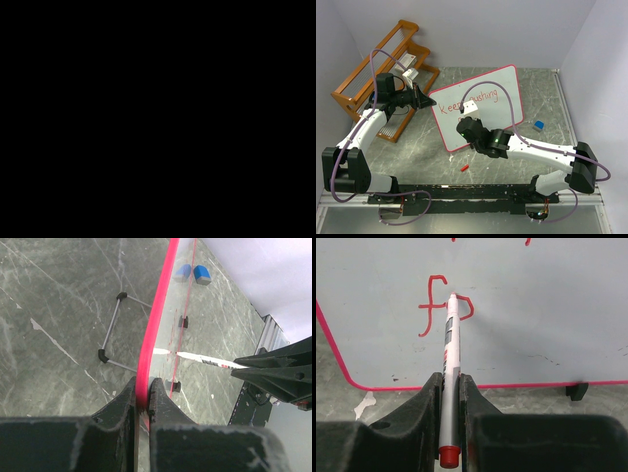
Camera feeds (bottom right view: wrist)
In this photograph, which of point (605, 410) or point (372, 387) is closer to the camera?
point (372, 387)

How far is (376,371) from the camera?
0.871 feet

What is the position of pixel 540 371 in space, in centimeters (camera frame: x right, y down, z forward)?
(7.8, 1.9, 28.8)

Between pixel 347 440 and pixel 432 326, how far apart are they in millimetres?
198

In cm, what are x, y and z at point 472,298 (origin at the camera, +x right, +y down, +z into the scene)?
(0.1, -4.8, 20.9)

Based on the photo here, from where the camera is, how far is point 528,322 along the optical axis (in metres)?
0.234

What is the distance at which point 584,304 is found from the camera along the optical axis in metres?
0.224

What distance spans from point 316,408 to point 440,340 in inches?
7.35

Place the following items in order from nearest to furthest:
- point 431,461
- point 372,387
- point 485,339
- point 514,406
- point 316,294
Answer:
point 431,461, point 316,294, point 485,339, point 372,387, point 514,406

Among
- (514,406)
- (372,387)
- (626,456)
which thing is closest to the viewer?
(626,456)

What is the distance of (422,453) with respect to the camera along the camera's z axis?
7.4 centimetres

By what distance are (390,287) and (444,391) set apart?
0.110 m

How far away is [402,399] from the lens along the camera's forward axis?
312 mm

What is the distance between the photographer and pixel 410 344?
0.241 m

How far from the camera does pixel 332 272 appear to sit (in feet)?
0.594

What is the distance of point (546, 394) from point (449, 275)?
21.5 cm

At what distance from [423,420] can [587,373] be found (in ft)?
0.866

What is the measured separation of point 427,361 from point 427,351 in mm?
15

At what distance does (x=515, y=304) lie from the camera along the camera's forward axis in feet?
0.714

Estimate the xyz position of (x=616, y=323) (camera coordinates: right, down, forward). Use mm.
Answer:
(139, -31, 243)

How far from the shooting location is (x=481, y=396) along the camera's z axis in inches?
4.25

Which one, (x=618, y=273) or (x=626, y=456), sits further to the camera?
(x=618, y=273)

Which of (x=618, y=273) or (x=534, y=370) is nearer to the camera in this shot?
(x=618, y=273)
